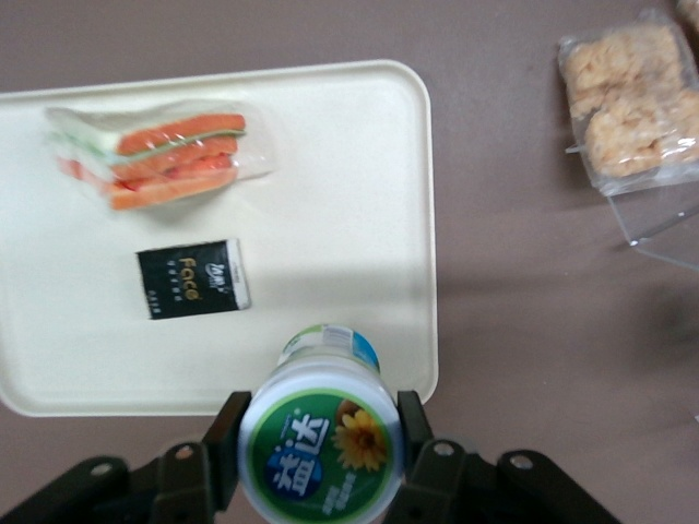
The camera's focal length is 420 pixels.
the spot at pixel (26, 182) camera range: 13.4 inches.
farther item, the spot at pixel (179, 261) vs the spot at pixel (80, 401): The spot at pixel (80, 401).
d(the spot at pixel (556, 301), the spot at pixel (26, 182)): 17.0 inches.
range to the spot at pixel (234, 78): 12.1 inches.
